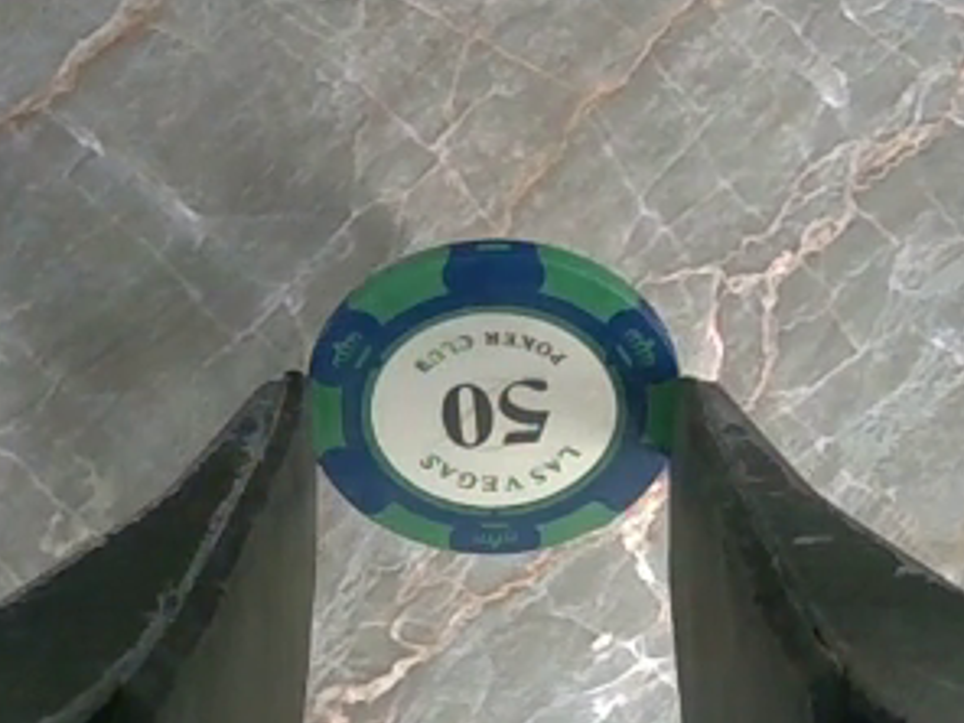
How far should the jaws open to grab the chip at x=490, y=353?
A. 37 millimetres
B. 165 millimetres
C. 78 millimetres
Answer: A
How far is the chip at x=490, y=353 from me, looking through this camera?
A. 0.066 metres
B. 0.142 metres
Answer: B
